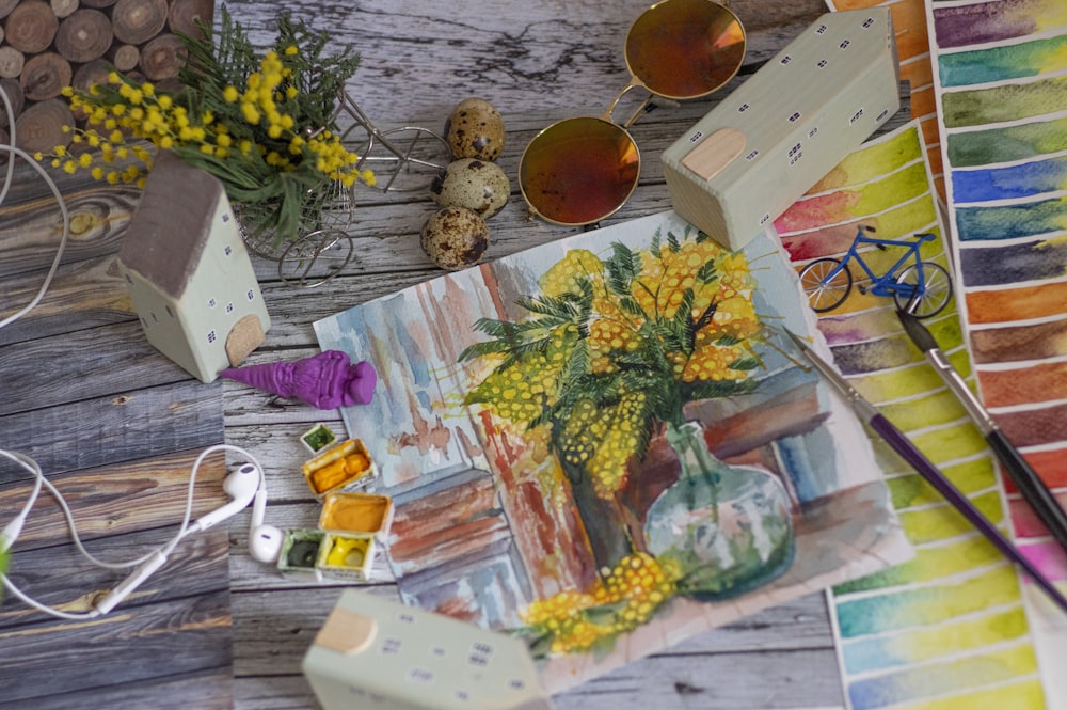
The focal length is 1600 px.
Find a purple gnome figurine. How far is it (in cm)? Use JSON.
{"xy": [313, 379], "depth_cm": 64.4}
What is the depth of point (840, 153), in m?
0.668
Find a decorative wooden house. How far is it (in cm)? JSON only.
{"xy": [786, 125], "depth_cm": 64.3}
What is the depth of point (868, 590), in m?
0.598
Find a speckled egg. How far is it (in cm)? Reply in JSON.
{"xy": [472, 186], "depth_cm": 67.0}
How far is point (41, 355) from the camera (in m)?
0.682
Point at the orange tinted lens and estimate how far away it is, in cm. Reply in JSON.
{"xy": [579, 170], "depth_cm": 68.0}
